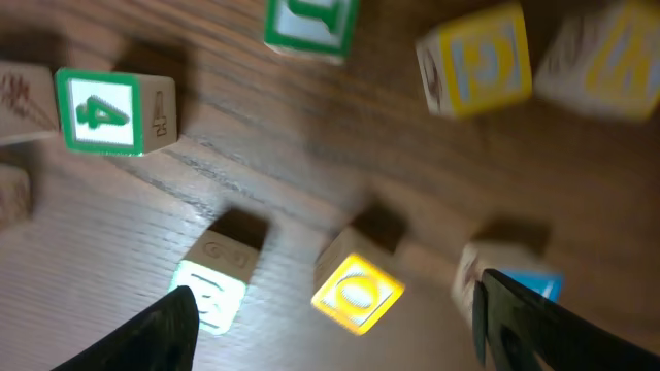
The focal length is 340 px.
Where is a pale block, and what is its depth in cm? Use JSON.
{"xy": [118, 106], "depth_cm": 12.1}
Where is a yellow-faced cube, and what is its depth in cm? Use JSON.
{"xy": [358, 292], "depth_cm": 14.2}
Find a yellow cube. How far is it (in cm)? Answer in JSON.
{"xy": [599, 71], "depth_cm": 11.8}
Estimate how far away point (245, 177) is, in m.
0.16
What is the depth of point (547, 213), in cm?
16.5
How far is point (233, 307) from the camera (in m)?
0.14
